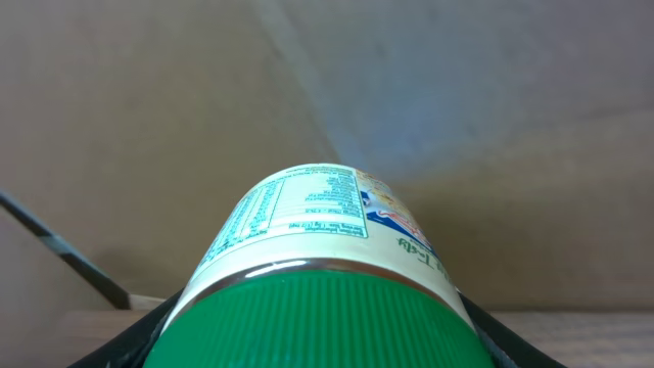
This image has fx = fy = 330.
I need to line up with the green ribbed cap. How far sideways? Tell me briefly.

Approximately 3 millimeters left.

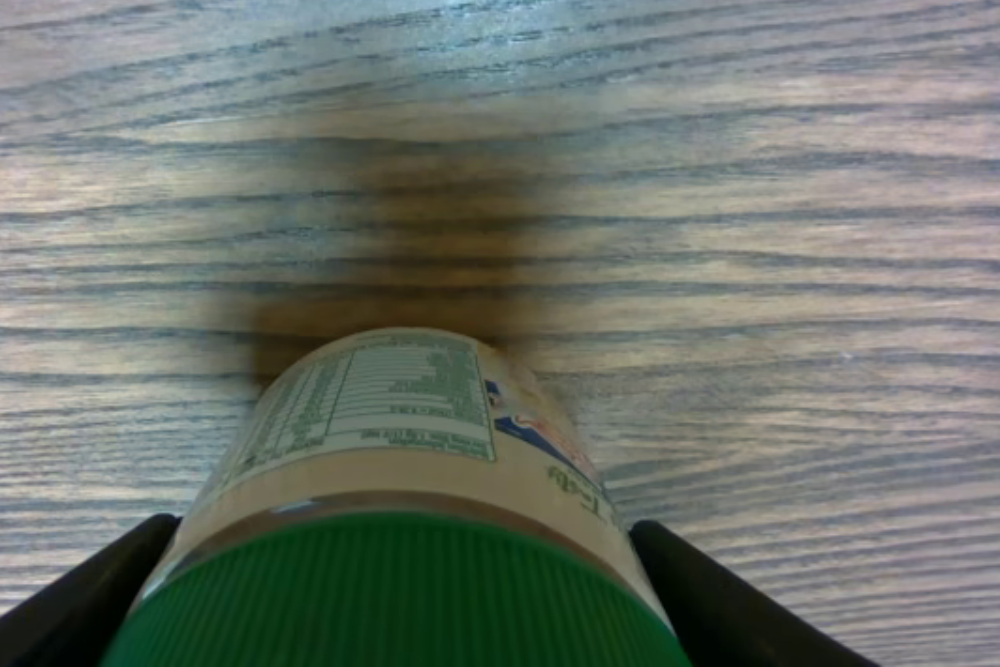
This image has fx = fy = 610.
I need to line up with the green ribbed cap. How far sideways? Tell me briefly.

Approximately 2 millimeters left.

